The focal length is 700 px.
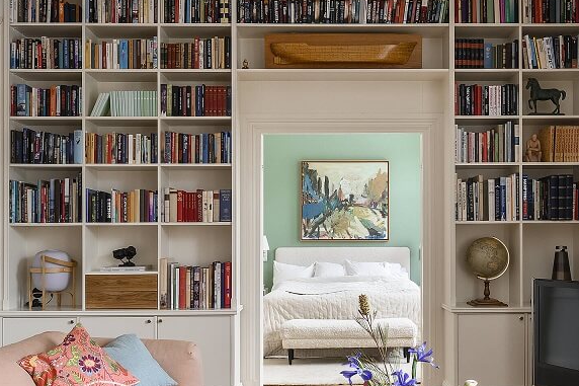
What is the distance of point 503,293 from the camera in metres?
4.94

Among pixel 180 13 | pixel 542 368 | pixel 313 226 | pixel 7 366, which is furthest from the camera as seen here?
pixel 313 226

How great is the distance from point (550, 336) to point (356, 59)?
221 centimetres

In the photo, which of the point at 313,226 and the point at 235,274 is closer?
the point at 235,274

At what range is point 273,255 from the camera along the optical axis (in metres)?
8.56

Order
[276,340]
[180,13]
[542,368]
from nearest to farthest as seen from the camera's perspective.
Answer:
1. [542,368]
2. [180,13]
3. [276,340]

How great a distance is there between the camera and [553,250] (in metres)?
4.91

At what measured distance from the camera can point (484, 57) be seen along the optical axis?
190 inches

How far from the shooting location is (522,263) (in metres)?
4.79

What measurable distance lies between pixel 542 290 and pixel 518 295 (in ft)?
1.91

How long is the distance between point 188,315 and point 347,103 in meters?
1.86

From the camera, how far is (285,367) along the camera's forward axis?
6283 millimetres

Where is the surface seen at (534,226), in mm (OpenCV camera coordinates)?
(1750, 240, 4900)

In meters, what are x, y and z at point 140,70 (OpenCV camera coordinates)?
(-0.99, -0.81, 4.84)

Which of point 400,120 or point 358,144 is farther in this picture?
point 358,144

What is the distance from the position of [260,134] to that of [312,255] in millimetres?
3563

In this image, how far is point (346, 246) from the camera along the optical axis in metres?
8.53

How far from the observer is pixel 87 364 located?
3072mm

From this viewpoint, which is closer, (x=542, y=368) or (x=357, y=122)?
(x=542, y=368)

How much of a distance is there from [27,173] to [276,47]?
77.8 inches

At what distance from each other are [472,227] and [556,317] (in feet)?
3.42

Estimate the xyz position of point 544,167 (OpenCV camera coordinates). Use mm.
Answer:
(1804, -176, 4898)

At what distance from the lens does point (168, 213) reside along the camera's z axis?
4848 millimetres
